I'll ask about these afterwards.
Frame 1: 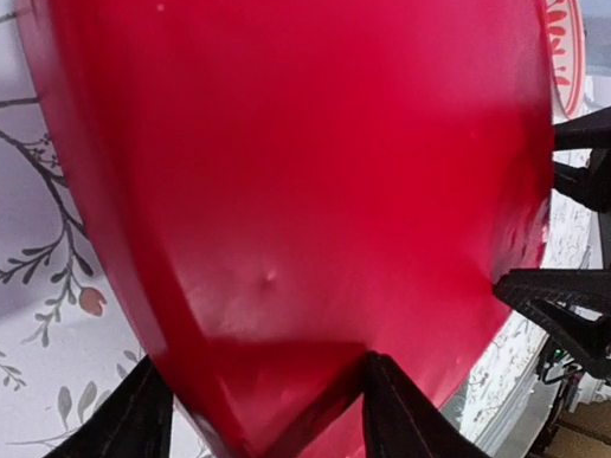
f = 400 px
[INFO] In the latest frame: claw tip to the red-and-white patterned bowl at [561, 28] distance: 31 centimetres
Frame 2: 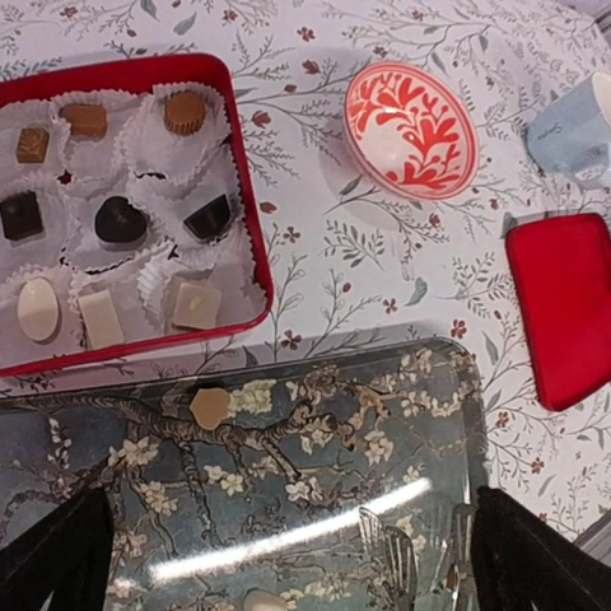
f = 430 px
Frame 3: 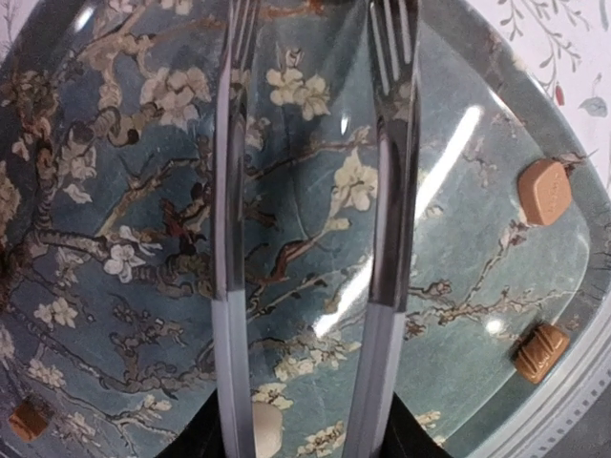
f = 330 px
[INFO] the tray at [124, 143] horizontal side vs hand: Left
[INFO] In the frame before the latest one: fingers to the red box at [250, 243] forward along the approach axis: 20 centimetres
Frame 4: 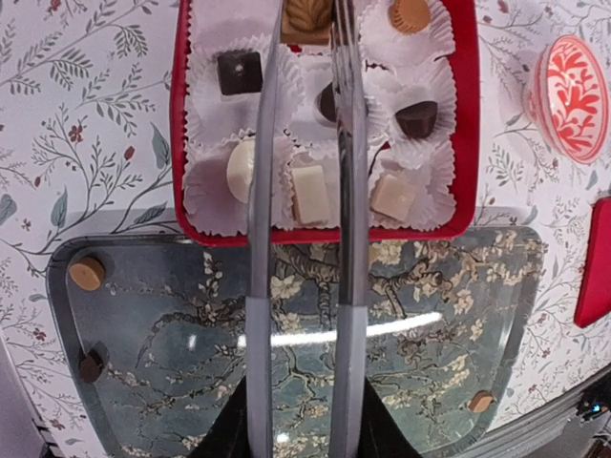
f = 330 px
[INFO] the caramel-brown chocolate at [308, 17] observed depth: 10 centimetres
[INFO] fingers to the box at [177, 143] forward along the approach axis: 11 centimetres
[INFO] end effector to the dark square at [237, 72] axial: 15 centimetres
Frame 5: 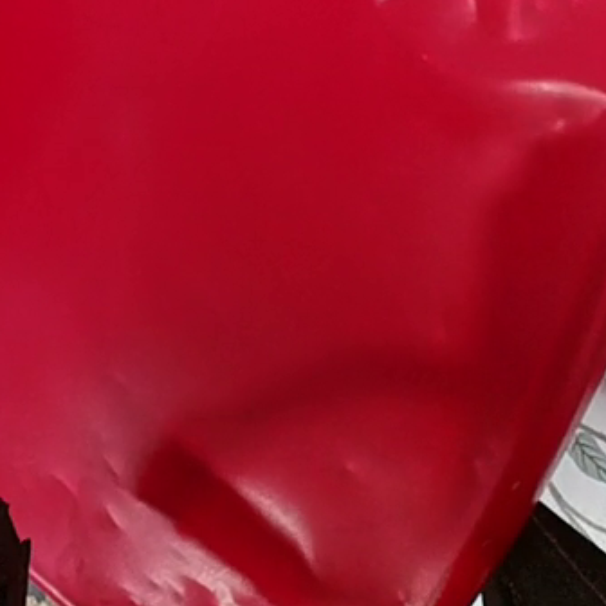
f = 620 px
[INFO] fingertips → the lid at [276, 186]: 6 centimetres
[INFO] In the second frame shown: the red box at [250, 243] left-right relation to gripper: Left
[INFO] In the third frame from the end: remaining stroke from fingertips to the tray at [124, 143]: 5 centimetres
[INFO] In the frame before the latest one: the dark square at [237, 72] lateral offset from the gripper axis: 4 centimetres left
